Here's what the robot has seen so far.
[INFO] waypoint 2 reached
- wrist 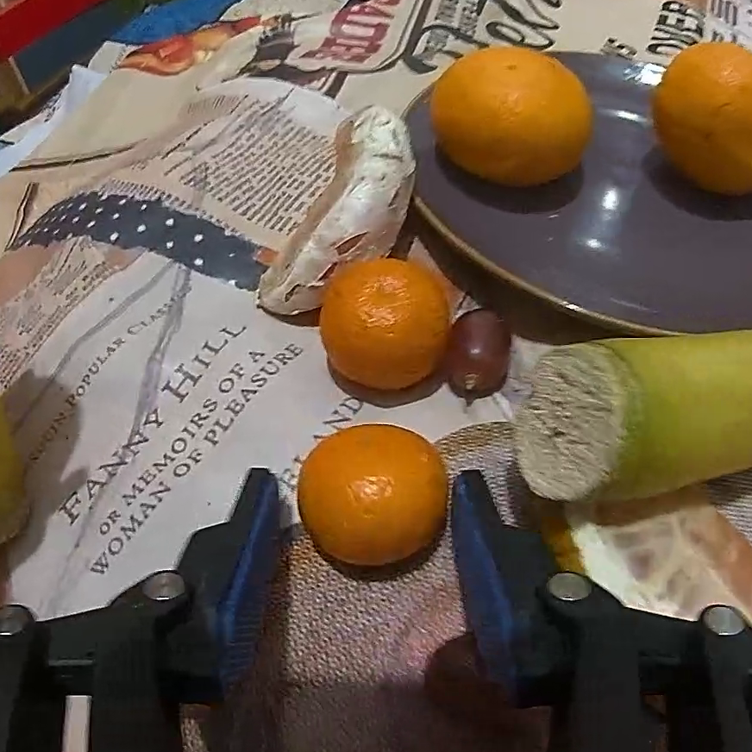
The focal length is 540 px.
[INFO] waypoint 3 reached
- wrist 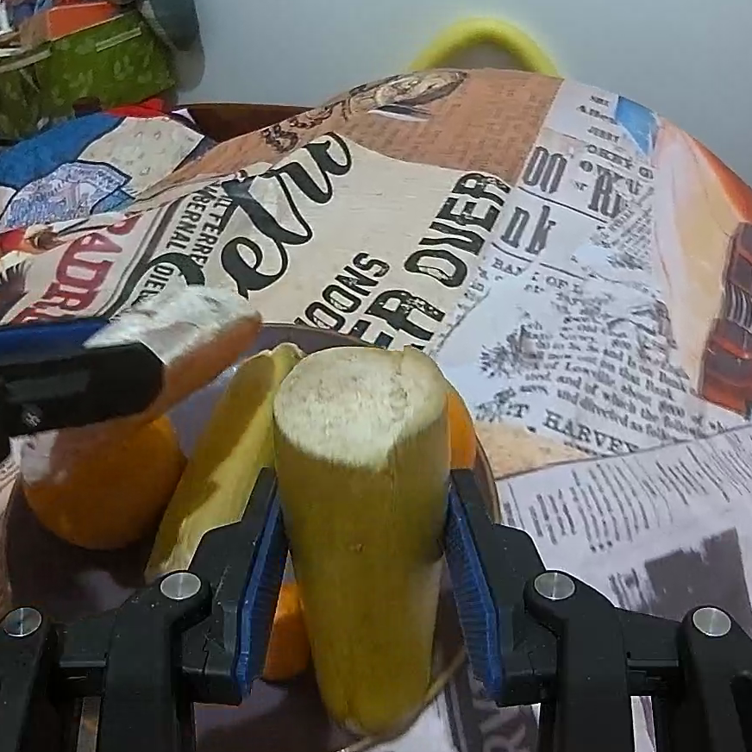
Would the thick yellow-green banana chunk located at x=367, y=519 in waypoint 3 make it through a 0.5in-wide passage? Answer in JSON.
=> {"answer": false}
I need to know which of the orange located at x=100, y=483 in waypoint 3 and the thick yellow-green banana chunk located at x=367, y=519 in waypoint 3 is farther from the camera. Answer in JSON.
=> {"answer": "orange"}
